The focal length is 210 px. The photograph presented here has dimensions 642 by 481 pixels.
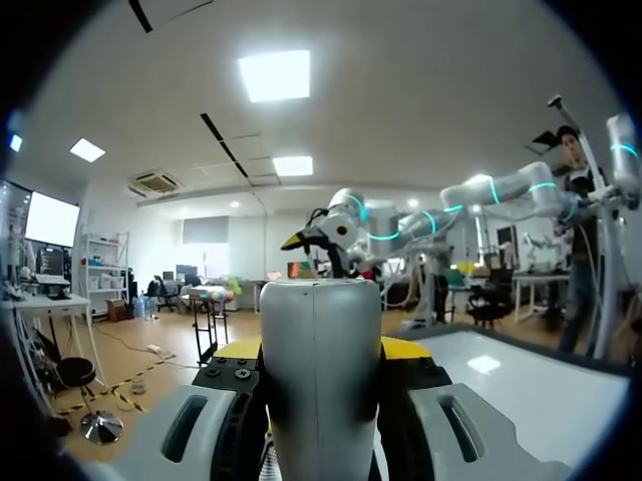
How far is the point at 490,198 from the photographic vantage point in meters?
0.59

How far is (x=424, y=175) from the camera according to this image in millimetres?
3499

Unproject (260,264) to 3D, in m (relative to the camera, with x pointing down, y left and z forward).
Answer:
(0.362, 1.479, 4.607)

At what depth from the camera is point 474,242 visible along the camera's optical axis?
13.693ft

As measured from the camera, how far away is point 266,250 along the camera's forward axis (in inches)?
183.72

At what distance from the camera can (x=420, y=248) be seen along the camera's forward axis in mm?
1909

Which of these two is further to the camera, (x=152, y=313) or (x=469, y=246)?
(x=469, y=246)

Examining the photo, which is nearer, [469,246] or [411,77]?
[411,77]

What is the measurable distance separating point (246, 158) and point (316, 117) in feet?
4.31

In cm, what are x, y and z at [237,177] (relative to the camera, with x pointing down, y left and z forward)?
(-124.8, 158.1, 339.8)

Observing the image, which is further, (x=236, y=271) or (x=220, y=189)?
(x=236, y=271)

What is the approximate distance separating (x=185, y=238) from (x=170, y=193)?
4.199 feet

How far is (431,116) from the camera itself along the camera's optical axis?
1.89 m

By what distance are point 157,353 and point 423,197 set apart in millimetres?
5351

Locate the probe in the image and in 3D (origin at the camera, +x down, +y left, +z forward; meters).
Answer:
[319,402], at (0.061, 0.003, 0.068)

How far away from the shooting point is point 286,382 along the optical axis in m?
0.07

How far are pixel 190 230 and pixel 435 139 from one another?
211.13 inches

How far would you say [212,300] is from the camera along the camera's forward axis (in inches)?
67.30
